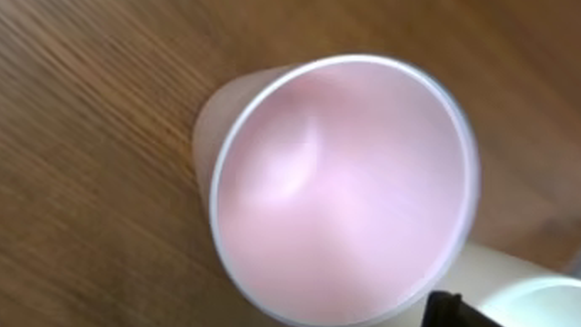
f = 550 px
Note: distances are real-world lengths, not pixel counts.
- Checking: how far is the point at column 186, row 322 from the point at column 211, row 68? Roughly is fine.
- 0.11 metres.
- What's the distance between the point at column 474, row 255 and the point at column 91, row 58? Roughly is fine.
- 0.16 metres.
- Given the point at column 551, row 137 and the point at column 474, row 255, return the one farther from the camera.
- The point at column 551, row 137.
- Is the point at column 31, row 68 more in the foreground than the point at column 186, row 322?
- Yes.
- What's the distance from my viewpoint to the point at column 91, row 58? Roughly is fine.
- 0.20 metres.
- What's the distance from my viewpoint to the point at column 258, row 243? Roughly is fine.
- 0.19 metres.
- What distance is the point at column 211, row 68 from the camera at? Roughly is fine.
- 0.22 metres.
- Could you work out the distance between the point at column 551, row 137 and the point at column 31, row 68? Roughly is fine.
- 0.24 metres.
